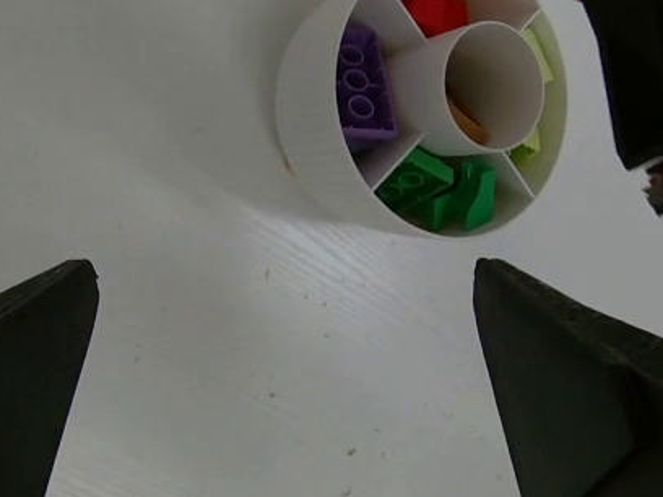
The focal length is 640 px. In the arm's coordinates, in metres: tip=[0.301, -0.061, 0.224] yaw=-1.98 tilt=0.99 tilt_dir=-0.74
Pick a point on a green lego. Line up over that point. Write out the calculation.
Green lego: at (421, 177)
Where the gripper would land: (120, 242)
Offset right in the picture ≈ 0.136 m
Offset up in the picture ≈ 0.033 m
Picture right, in the arm's axes = (cos(yaw), sin(yaw)) = (cos(-1.98), sin(-1.98)) = (-0.398, -0.917)
Picture up, in the arm's axes = (-sin(yaw), cos(yaw)) = (0.917, -0.398)
Move = offset right × picture right + offset up × picture up = 0.136 × (-0.398, -0.917) + 0.033 × (0.917, -0.398) = (-0.024, -0.138) m
Target = tip + move = (0.301, -0.061) + (-0.024, -0.138) = (0.277, -0.199) m
Length of the move = √((-0.024)² + (-0.138)²) = 0.140 m
Lined up already (within 0.02 m)? 0.140 ≥ 0.02, so no
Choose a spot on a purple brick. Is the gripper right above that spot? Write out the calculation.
Purple brick: at (363, 104)
Where the gripper would land: (120, 242)
Offset right in the picture ≈ 0.102 m
Offset up in the picture ≈ 0.068 m
Picture right, in the arm's axes = (cos(yaw), sin(yaw)) = (cos(-1.98), sin(-1.98)) = (-0.398, -0.917)
Picture up, in the arm's axes = (-sin(yaw), cos(yaw)) = (0.917, -0.398)
Move = offset right × picture right + offset up × picture up = 0.102 × (-0.398, -0.917) + 0.068 × (0.917, -0.398) = (0.022, -0.121) m
Target = tip + move = (0.301, -0.061) + (0.022, -0.121) = (0.323, -0.182) m
Length of the move = √(0.022² + (-0.121)²) = 0.123 m
Lined up (within 0.02 m)? 0.123 ≥ 0.02, so no
